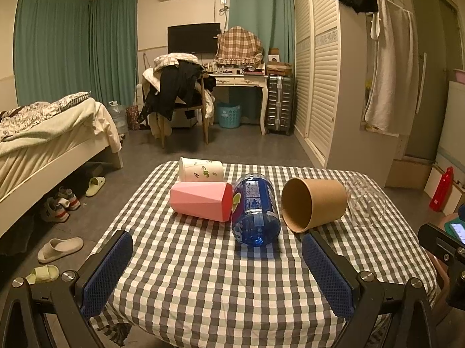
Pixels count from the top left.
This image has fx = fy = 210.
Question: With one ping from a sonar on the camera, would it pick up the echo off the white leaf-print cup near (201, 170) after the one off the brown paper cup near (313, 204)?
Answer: yes

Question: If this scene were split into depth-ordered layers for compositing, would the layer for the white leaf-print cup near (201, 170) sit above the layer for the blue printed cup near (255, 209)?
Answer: no

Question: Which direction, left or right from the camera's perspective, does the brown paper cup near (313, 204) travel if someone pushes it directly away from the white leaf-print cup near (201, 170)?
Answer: right

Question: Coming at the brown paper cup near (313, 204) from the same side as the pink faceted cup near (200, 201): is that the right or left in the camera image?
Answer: left

